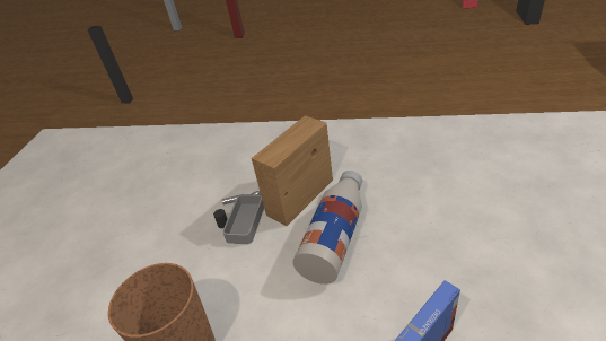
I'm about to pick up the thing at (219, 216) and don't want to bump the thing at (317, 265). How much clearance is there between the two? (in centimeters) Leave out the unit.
12.1
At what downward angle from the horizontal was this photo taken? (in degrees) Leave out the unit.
40
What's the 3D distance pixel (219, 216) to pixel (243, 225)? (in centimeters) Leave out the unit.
3.4
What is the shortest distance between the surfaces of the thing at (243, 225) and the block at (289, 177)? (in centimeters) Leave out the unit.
0.7
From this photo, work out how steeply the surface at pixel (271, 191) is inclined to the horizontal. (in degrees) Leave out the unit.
90
